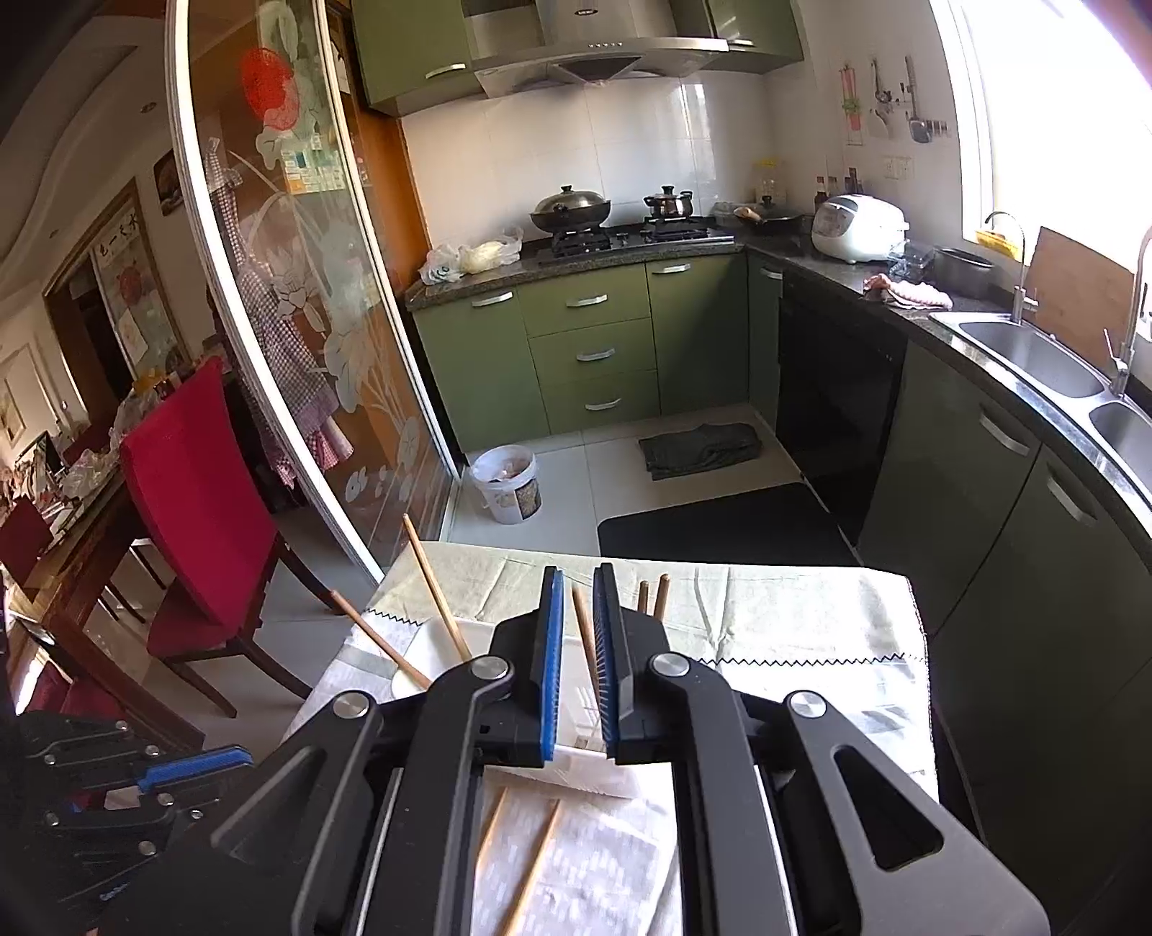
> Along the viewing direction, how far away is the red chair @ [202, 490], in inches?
30.8 inches
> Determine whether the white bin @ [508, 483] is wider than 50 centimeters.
no
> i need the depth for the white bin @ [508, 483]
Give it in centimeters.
151.0 centimeters
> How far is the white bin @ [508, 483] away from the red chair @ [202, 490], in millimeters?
982 millimeters
